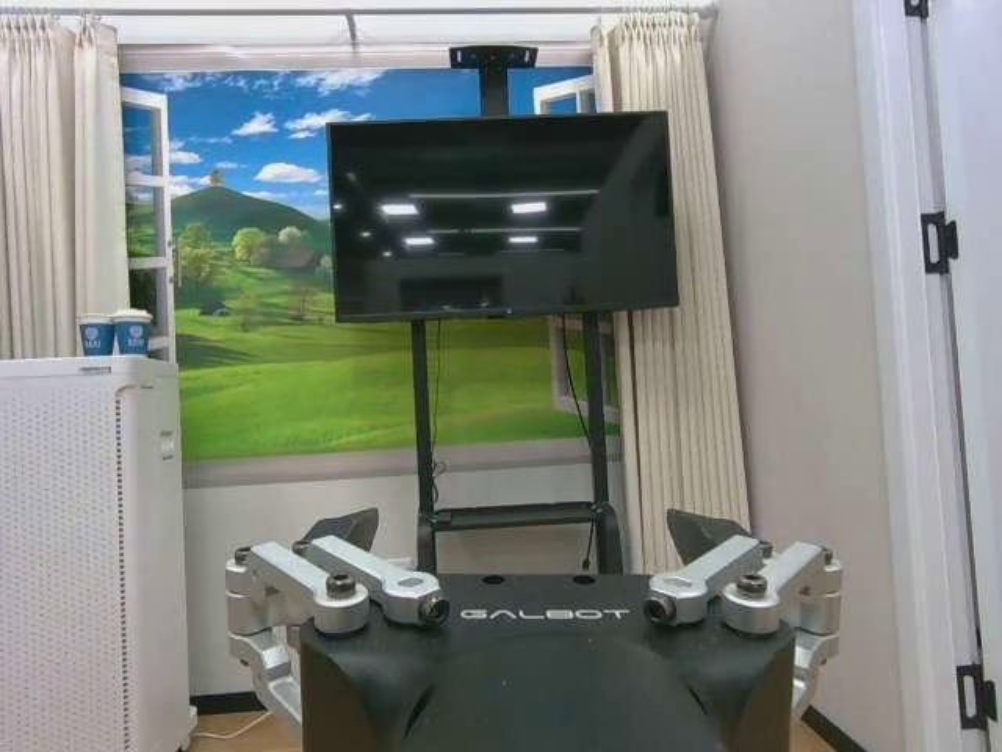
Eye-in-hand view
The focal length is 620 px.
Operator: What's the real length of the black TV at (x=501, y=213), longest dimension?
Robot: Around 95.1 centimetres.
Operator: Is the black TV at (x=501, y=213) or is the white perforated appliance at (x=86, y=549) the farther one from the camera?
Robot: The black TV.
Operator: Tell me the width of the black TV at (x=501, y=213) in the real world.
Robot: Around 55.6 centimetres.
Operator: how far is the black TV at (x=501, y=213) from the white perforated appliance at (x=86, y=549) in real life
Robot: Around 131.0 centimetres.
